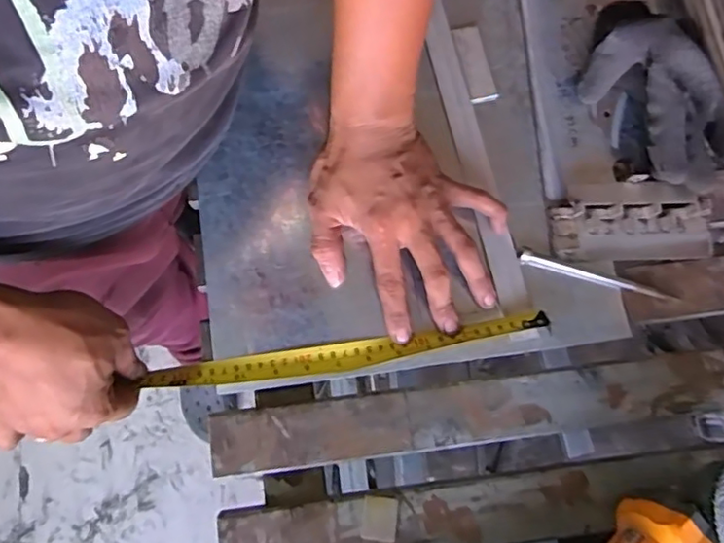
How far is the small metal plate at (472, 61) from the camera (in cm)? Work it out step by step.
Endpoints: (464, 27), (486, 103)
Real size ≈ 7.4 cm
Size in pixels = √((486 - 464)² + (103 - 27)²) = 79 px
Focal length ≈ 590 px
Depth = focal length · real size / size in pixels = 590 · 7.4 / 79 = 55.3 cm
